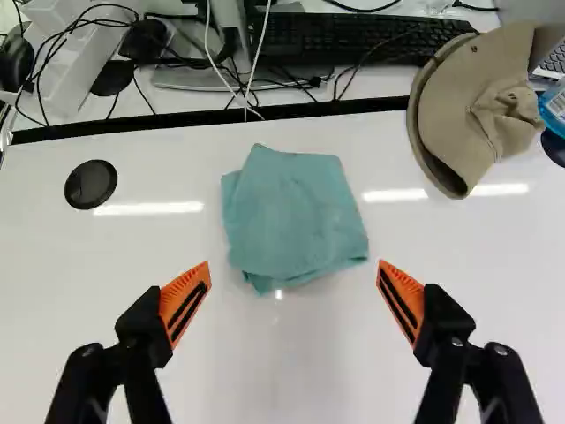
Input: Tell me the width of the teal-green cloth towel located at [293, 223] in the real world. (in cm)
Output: Measured across, the teal-green cloth towel located at [293, 223] comes to 19.7 centimetres.
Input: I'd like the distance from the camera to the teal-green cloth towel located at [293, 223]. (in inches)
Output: From the lens, the teal-green cloth towel located at [293, 223] is about 11.3 inches away.
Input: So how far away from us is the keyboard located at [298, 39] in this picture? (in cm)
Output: Along the camera's viewing axis, the keyboard located at [298, 39] is 37.1 centimetres out.
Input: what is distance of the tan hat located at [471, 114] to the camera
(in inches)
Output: The distance from the camera to the tan hat located at [471, 114] is 13.5 inches.
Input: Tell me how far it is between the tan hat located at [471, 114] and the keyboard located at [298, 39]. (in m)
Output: The vector from the tan hat located at [471, 114] to the keyboard located at [298, 39] has a length of 0.324 metres.
